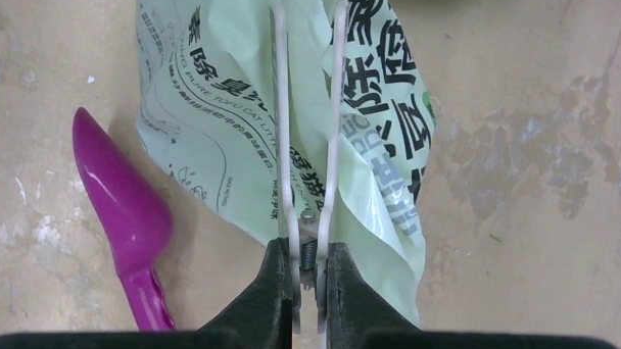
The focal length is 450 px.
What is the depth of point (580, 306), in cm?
40.4
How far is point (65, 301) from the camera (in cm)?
35.0
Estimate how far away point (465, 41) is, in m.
0.371
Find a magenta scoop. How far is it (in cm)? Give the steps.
Position in the image: (132, 210)
Endpoints: (103, 227), (165, 204)
Span in pixels = √((165 − 103)² + (227 − 204)²) = 66 px
Actual span ≈ 4.4 cm
Distance = focal length × actual span ÷ span in pixels = 450 × 4.4 ÷ 66 = 30.0 cm
